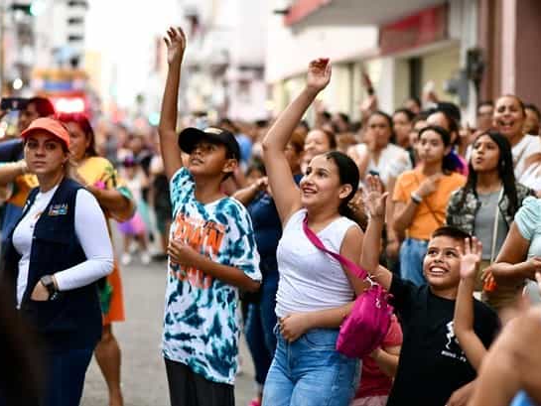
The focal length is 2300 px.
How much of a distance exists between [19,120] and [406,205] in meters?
2.91

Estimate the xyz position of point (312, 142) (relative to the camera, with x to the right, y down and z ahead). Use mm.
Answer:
(327, -474, 17984)

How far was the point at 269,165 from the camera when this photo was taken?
1092 cm

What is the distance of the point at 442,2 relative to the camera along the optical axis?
39.7 m

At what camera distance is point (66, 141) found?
11.6 m

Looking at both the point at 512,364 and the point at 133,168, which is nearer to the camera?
the point at 512,364

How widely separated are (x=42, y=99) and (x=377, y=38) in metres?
35.3

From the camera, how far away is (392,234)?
694 inches

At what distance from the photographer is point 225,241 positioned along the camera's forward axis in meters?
10.9

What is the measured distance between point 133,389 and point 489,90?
18.1m

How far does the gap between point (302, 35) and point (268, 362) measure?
53.1 meters

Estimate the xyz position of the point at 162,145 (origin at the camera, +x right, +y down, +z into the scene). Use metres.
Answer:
(-0.55, -0.29, 11.60)

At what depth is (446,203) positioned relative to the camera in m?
16.7

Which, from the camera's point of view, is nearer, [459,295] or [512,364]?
[512,364]

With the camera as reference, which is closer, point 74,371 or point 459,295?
point 459,295

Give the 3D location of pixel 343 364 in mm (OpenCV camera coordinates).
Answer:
(331, 729, 10341)

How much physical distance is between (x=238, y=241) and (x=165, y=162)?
802 millimetres

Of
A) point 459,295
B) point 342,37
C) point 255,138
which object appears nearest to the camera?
point 459,295

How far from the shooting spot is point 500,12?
3388 cm

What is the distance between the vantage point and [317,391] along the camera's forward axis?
10140 millimetres

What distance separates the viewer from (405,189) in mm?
17290

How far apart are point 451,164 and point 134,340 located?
15.5 ft

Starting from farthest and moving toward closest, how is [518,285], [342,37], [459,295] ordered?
[342,37] > [518,285] > [459,295]
